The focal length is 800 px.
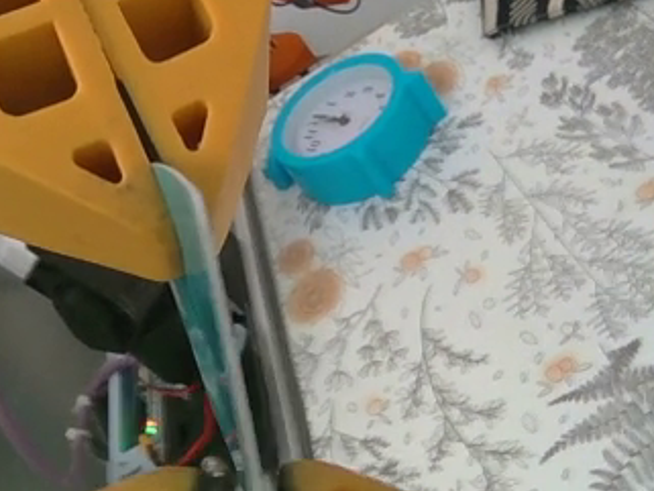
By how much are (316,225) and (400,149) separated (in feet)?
0.25

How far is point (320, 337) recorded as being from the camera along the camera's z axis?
0.48 metres

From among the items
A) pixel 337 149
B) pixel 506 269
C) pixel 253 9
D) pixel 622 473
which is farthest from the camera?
pixel 337 149

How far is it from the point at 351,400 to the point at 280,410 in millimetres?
45

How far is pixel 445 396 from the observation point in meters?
0.41

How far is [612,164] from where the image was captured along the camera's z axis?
1.479ft

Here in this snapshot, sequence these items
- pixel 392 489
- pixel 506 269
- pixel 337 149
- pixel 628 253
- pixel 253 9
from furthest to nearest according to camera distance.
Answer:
pixel 337 149
pixel 506 269
pixel 628 253
pixel 253 9
pixel 392 489

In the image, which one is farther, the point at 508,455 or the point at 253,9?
the point at 508,455

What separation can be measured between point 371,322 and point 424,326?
0.03 m

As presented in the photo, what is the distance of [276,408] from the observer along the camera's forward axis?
464mm

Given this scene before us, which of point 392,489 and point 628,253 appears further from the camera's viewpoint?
point 628,253

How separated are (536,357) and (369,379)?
90mm

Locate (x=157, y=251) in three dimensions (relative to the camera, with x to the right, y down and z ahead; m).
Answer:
(-0.022, 0.001, 0.104)

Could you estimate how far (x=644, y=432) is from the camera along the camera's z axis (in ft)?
1.17

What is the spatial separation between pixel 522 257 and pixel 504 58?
0.17m

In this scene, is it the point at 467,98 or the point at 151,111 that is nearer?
the point at 151,111

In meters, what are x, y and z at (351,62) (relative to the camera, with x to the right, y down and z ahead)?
(0.017, -0.131, 0.572)

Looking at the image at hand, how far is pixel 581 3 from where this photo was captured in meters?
0.53

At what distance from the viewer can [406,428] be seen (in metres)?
0.41

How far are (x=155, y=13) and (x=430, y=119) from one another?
0.45m

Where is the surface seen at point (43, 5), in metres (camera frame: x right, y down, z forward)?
(-0.036, -0.031, 0.098)

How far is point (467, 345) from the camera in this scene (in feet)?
1.40

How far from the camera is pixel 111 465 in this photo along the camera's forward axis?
506 mm
